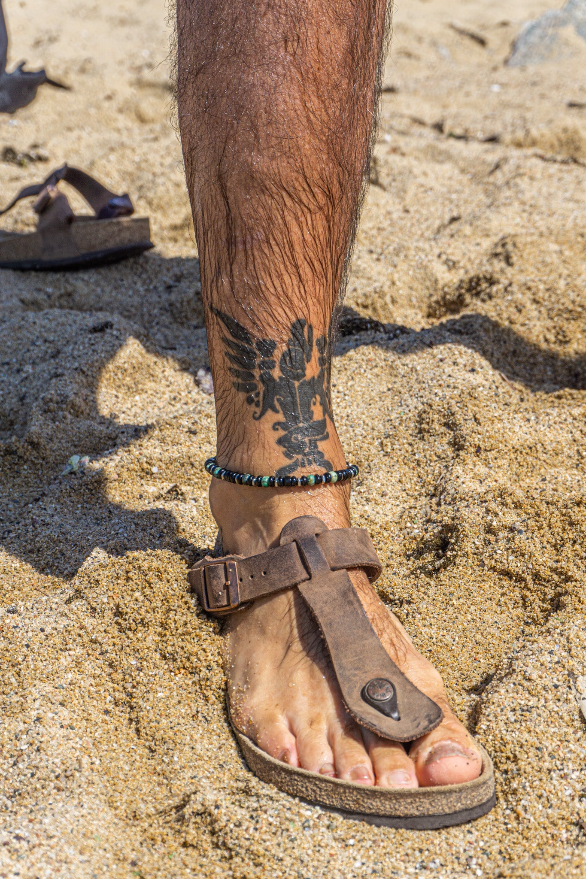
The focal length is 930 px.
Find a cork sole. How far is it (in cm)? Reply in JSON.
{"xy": [380, 798], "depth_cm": 37.7}
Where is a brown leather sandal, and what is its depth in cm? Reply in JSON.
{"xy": [351, 669], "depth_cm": 40.6}
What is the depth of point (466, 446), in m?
0.555
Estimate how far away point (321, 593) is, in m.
0.426
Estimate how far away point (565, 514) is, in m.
0.493
